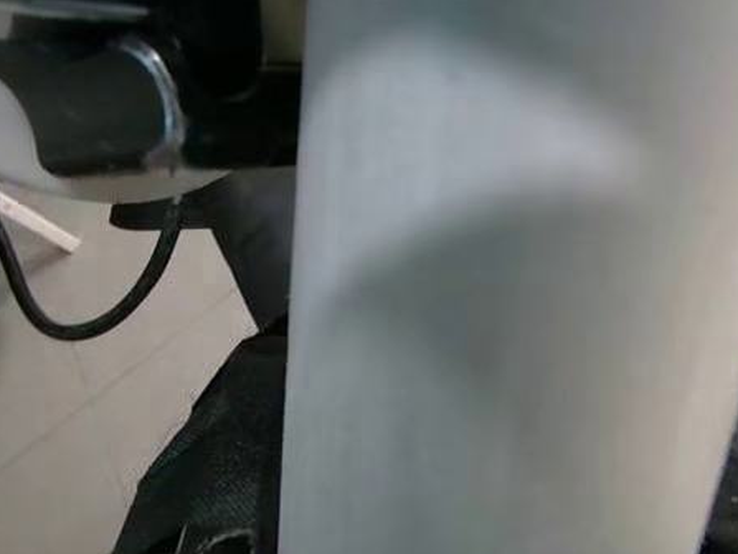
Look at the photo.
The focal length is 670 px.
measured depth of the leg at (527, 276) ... 2 inches
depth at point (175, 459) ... 3 inches
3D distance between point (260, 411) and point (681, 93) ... 2 inches
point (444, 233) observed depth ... 2 inches
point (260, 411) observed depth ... 3 inches
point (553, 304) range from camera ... 2 inches
